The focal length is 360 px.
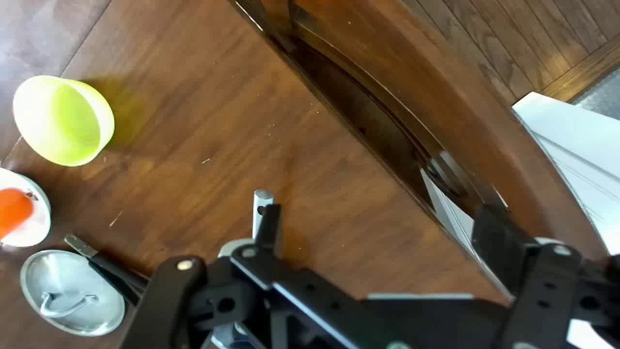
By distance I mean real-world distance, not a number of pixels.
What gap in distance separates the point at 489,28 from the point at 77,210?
3.890 feet

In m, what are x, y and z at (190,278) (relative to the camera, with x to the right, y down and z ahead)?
(-0.035, 0.029, 0.101)

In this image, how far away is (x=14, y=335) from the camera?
2.347 ft

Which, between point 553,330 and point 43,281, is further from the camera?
point 43,281

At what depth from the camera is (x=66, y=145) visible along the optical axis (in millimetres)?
510

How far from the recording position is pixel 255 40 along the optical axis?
1.475 feet

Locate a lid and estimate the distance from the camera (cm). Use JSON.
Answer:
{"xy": [73, 292], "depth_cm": 64.2}

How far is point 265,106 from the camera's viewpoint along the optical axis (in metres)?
0.481

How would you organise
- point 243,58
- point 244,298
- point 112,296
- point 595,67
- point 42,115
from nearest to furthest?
point 244,298, point 243,58, point 42,115, point 112,296, point 595,67

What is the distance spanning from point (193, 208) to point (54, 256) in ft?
0.933

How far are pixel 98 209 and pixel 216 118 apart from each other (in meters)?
0.260

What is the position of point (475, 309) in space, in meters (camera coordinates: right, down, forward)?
(0.042, 0.035, 0.092)

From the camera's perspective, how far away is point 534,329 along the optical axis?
7.4 centimetres

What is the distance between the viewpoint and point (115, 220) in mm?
576

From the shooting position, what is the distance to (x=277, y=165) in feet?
1.681

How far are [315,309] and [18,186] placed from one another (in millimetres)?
662

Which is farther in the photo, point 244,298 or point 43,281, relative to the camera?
point 43,281

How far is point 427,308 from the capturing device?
3.63 inches
